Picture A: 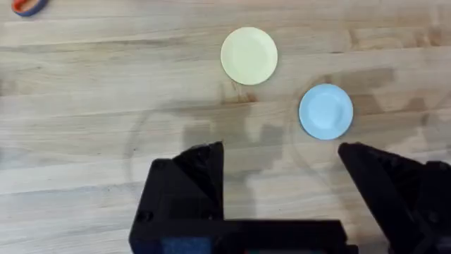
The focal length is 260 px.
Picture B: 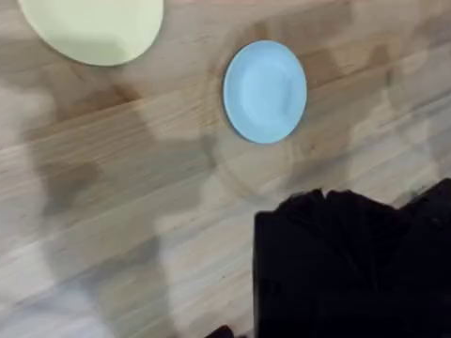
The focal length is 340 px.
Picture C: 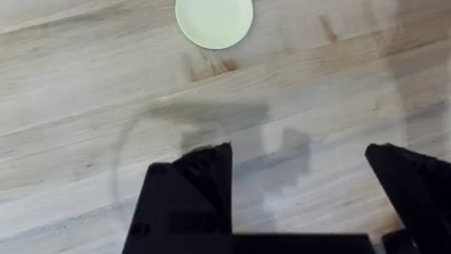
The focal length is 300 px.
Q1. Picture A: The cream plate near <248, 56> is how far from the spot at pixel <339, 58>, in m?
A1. ~0.195 meters

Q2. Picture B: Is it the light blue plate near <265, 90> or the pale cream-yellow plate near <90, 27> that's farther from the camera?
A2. The farther one is the light blue plate.

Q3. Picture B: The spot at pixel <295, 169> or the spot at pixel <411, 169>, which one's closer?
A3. I'd say the spot at pixel <295, 169>.

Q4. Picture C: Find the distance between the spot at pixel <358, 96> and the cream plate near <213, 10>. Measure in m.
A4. I get 0.261 meters.

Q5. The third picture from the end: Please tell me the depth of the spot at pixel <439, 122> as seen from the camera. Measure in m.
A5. About 0.559 meters from the camera.

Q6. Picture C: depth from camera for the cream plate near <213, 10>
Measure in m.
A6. It's 0.447 meters away.

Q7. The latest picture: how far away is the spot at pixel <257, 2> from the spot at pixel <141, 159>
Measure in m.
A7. 0.293 meters

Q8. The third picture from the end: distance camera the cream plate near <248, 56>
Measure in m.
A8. Around 0.514 meters.

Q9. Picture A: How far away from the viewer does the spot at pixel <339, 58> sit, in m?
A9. 0.536 meters or so.

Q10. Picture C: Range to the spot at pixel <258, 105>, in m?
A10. The depth is 0.458 meters.

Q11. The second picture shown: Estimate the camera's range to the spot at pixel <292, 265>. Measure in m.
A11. 0.134 meters.

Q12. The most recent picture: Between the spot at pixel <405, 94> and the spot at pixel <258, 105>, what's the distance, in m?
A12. Straight line: 0.241 meters.

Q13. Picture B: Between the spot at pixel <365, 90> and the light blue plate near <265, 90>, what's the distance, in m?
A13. Approximately 0.176 meters.

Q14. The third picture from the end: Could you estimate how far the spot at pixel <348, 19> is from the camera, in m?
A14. 0.536 meters.

